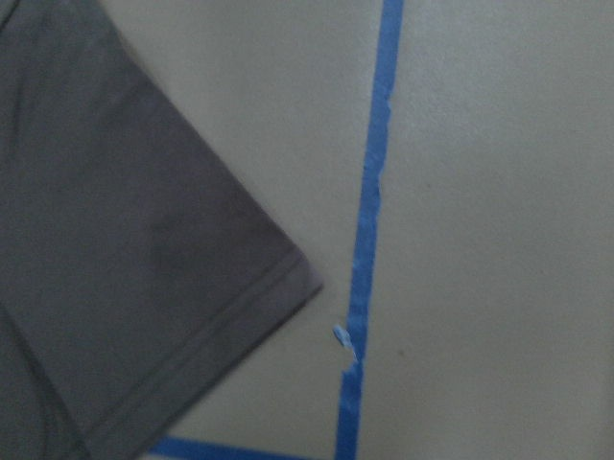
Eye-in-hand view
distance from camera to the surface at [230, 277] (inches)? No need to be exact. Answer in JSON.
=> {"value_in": 8}
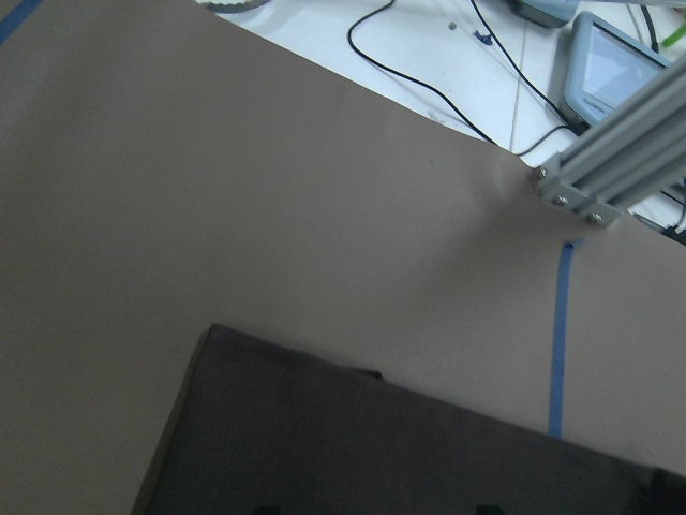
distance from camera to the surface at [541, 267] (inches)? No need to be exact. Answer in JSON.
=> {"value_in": 14}
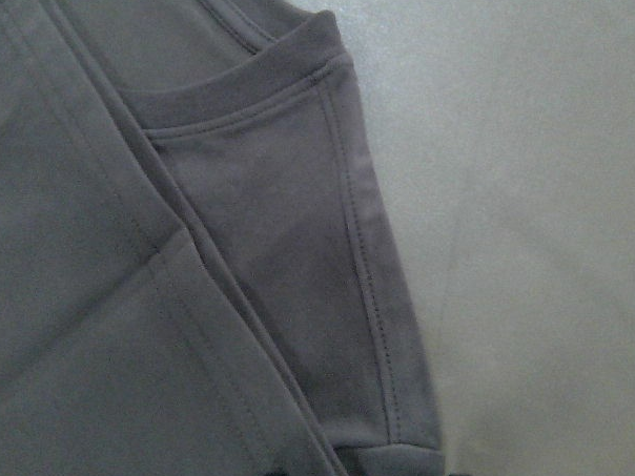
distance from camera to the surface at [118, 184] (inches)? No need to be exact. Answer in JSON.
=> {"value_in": 7}
